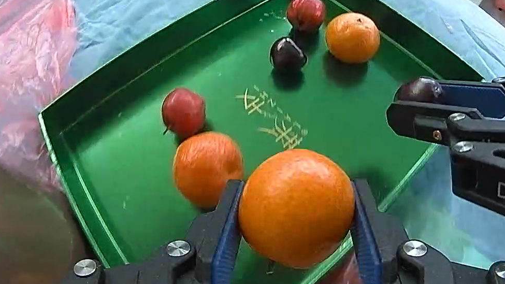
compared to the orange located at column 296, row 206, the green tray located at column 394, row 38 is more to the right in this shot.
Compared with the orange located at column 296, row 206, the green tray located at column 394, row 38 is, in distance from the camera, farther.
The vertical direction in the picture that takes the green tray located at column 394, row 38 to the orange located at column 296, row 206 is down.
